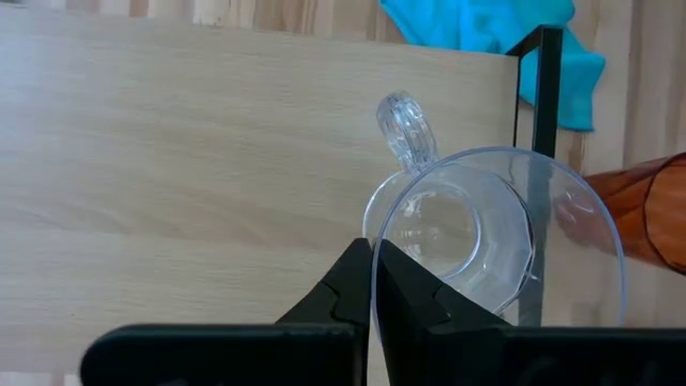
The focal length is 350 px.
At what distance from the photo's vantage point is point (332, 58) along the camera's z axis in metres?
0.199

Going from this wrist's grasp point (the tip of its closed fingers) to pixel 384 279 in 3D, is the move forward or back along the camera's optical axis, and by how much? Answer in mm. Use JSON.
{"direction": "back", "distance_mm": 25}

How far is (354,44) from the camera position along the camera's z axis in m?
0.200

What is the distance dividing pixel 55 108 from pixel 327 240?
168 mm

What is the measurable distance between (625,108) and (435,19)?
0.734ft

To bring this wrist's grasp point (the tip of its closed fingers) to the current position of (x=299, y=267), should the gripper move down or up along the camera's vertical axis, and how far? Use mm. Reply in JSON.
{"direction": "down", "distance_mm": 21}

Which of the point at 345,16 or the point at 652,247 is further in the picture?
the point at 345,16

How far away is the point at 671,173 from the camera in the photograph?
0.252 meters

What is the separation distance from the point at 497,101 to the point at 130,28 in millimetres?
215

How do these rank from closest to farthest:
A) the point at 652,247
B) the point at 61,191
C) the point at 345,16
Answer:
1. the point at 61,191
2. the point at 652,247
3. the point at 345,16

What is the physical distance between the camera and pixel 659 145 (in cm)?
36.3

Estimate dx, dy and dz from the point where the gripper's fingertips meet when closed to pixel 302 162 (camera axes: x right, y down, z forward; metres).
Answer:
(-0.034, -0.038, 0.087)

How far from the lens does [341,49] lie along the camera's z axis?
0.656 ft

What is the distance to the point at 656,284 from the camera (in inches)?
14.11

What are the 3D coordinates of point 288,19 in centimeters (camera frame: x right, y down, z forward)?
(-5.7, -17.7, 34.6)

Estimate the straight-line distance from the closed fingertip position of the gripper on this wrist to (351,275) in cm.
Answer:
3.3

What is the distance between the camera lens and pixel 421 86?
0.661 feet

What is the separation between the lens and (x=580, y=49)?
344mm

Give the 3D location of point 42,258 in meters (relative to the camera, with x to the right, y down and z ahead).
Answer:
(-0.167, 0.035, 0.189)

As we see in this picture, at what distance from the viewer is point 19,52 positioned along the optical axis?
0.190 meters

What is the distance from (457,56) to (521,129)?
0.057 m

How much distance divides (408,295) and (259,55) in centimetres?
17.3

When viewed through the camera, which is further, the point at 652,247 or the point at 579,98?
the point at 579,98

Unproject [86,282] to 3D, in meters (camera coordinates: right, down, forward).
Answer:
(-0.143, 0.048, 0.190)

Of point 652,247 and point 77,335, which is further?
point 652,247

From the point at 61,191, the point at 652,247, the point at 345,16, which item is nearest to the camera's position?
the point at 61,191

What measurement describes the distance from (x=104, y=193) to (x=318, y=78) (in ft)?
0.446
